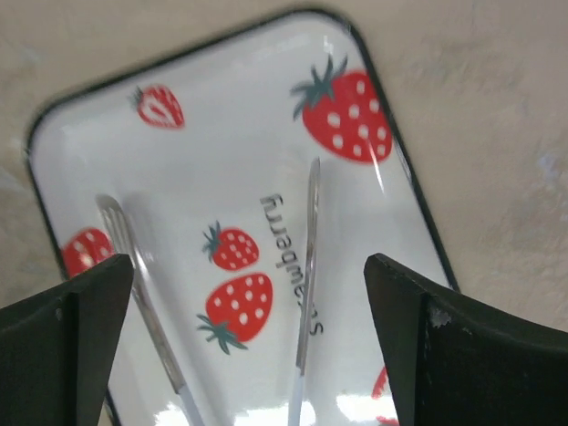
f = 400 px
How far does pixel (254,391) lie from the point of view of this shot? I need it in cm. 29.0 cm
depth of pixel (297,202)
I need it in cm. 29.6 cm
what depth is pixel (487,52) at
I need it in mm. 308 mm
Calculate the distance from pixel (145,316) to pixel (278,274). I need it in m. 0.106 m
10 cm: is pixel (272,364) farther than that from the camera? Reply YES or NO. YES
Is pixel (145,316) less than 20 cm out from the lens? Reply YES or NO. NO
